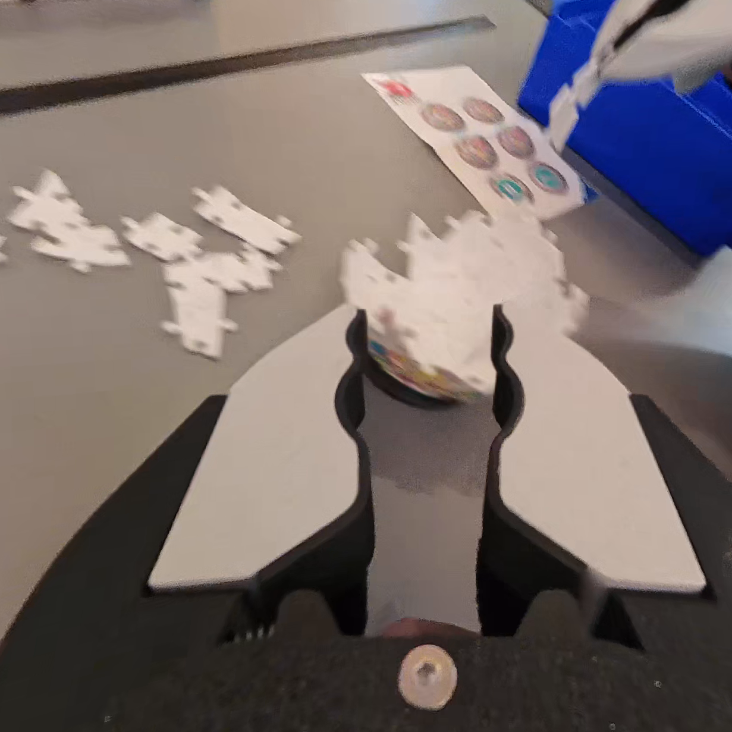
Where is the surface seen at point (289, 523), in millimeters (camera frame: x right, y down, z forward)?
(-10, 22, 72)

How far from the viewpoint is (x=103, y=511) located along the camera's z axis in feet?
0.257

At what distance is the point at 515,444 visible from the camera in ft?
0.260

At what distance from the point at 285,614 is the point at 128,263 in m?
0.269

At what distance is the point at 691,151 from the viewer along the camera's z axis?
0.393 metres

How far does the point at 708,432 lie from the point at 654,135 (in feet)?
0.919

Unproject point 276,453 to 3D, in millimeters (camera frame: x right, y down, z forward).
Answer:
(-14, 14, 84)

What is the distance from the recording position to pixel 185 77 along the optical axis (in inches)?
14.84

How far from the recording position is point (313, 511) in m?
0.073

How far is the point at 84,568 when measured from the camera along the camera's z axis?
71 millimetres

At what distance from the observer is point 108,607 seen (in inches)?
2.57

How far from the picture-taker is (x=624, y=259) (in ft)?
1.342

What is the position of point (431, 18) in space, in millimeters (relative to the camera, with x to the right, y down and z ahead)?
(80, -411, 541)

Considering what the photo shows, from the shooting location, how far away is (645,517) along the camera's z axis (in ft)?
0.214
